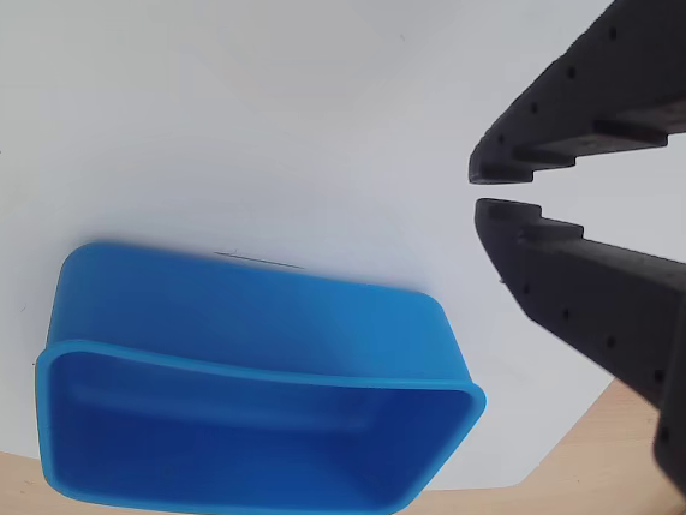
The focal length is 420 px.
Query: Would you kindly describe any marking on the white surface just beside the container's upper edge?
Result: There is a thin, dark line on the white surface there.
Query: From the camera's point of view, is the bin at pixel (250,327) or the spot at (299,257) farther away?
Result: The spot at (299,257) is more distant.
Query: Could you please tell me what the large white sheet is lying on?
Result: The white sheet is lying on a light wooden surface.
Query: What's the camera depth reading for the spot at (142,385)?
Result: 32.8 cm or so.
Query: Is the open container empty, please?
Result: Yes, it looks empty.
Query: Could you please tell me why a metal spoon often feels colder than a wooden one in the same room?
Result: Metal conducts heat away from your hand faster than wood does.
